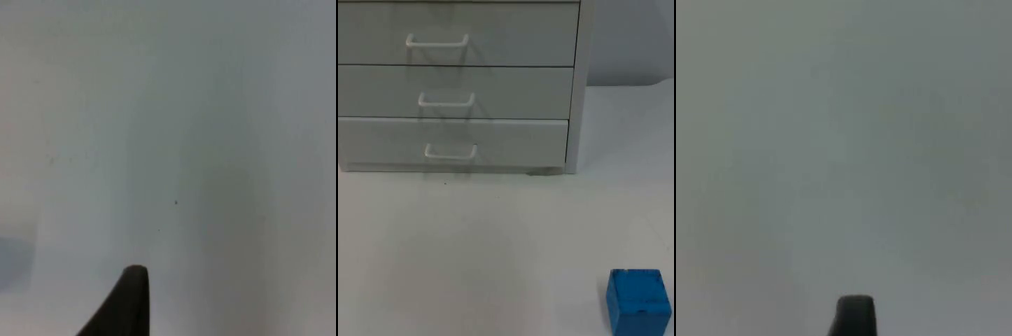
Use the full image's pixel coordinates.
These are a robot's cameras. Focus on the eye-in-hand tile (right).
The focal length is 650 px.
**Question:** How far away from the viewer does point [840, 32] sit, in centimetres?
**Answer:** 37.8 centimetres

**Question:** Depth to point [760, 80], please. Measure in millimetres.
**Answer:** 363 millimetres

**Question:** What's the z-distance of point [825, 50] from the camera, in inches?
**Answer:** 14.7 inches

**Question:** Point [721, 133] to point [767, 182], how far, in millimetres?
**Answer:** 37 millimetres

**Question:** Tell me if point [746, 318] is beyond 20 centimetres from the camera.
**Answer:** yes

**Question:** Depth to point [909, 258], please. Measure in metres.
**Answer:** 0.344 metres

